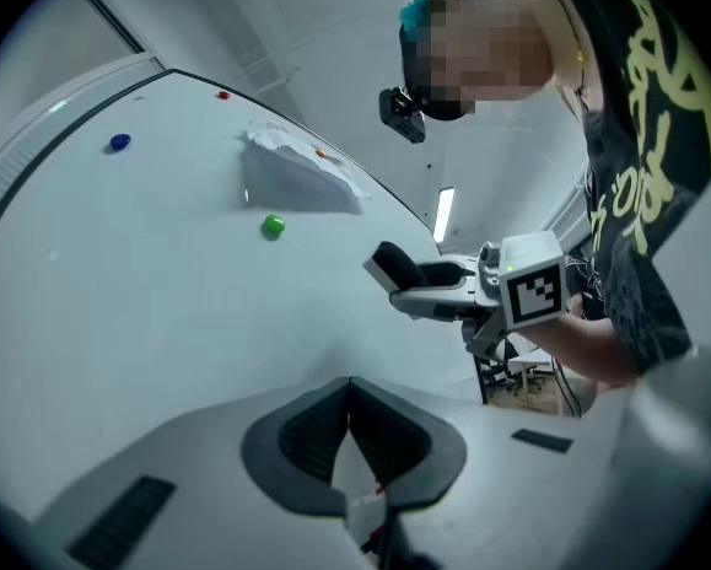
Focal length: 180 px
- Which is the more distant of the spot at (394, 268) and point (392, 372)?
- Point (392, 372)
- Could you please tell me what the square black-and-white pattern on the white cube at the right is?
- A fiducial marker
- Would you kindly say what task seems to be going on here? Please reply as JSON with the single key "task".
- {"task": "using hand-held grippers to work with small coloured pieces on a white board"}
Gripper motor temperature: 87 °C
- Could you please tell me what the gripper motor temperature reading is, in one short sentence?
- The gripper motor temperature is 87 °C.
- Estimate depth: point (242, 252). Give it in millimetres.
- 195 millimeters
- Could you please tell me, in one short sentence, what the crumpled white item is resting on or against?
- It is against the large white board.
